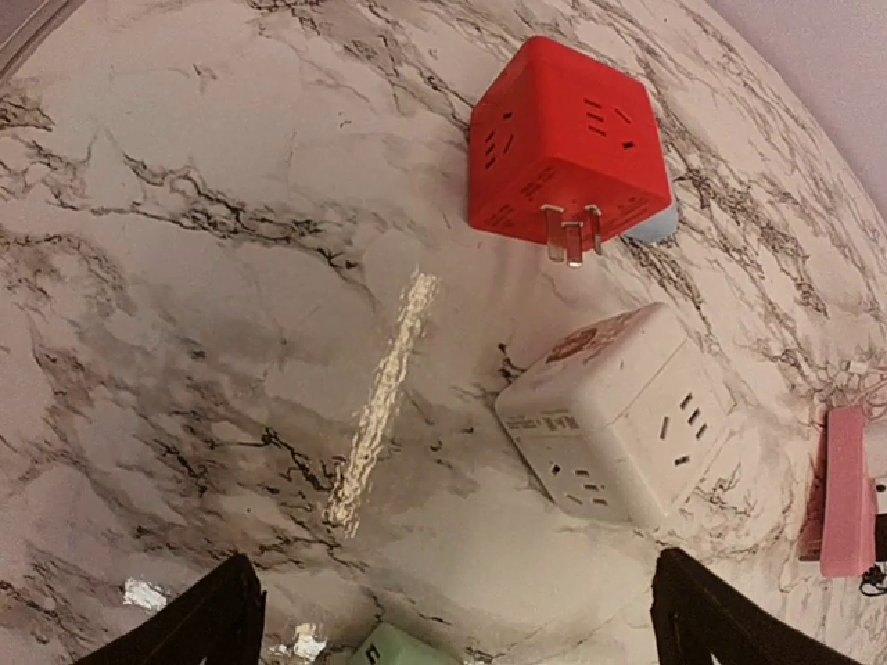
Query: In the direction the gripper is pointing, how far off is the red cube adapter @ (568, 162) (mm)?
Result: 86mm.
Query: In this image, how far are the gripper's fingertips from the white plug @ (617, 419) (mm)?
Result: 64mm.
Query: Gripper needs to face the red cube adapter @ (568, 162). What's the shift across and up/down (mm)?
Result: Right: 35mm, up: 81mm.
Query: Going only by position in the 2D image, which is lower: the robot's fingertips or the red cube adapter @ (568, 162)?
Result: The robot's fingertips.
